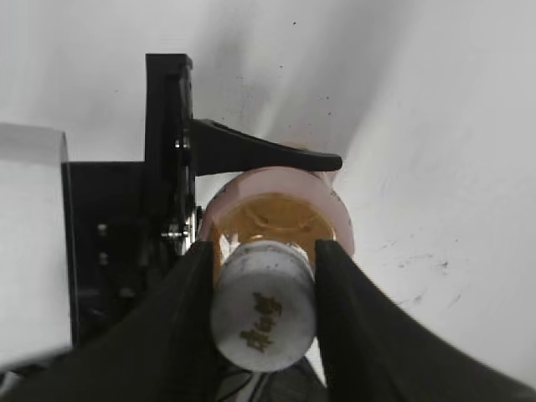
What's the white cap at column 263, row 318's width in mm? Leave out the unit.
27
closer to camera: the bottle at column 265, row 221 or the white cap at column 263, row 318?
white cap
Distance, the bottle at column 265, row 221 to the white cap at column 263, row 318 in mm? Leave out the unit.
47
